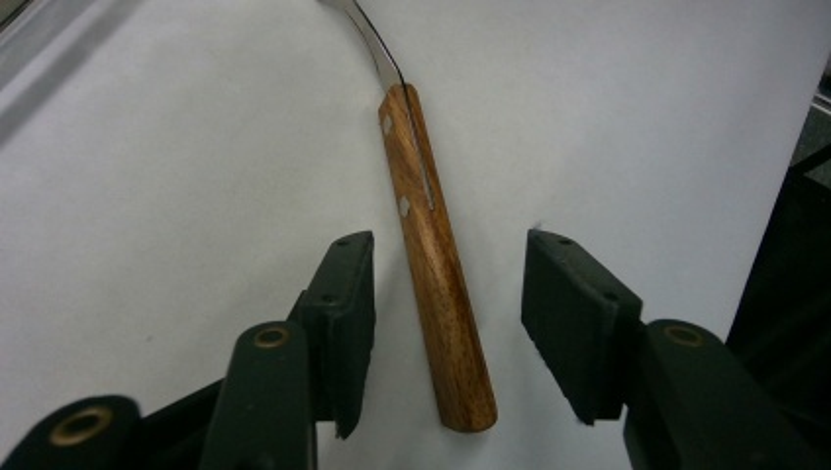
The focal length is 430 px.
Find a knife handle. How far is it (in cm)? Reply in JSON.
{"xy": [463, 390], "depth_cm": 10.4}
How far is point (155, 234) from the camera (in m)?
0.12
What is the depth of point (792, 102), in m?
0.15
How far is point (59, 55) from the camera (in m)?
0.14
